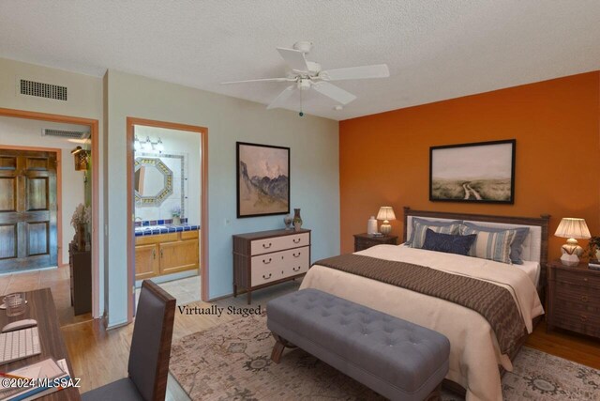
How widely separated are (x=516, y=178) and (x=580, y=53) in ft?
4.67

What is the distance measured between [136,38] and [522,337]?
4241 millimetres

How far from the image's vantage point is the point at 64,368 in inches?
46.3

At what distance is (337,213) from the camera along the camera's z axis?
571 cm

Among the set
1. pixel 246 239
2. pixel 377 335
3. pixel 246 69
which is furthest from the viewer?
pixel 246 239

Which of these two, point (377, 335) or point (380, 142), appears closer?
point (377, 335)

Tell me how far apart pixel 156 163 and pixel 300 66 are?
388 cm

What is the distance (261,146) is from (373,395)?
3.35m

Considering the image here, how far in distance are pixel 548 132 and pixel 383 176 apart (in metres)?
2.16

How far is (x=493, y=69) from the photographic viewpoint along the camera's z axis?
3.11 meters

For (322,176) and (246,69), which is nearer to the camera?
(246,69)

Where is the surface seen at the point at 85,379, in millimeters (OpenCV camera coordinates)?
(-1680, 1404, 2379)

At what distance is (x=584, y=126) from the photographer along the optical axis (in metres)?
3.23

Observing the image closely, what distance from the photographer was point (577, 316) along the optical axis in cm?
292

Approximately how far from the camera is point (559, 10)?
2.09 meters

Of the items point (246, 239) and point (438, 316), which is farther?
point (246, 239)

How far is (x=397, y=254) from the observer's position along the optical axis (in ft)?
11.6

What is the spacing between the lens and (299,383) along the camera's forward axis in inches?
92.1

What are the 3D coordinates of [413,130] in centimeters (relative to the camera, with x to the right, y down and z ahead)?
(173, -107, 460)

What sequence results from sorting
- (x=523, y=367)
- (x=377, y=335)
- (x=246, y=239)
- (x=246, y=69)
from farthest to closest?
(x=246, y=239)
(x=246, y=69)
(x=523, y=367)
(x=377, y=335)

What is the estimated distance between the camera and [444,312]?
2199 millimetres

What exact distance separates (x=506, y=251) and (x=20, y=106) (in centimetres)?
520

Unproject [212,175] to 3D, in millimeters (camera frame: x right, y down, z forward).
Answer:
(-1148, -332, 3975)
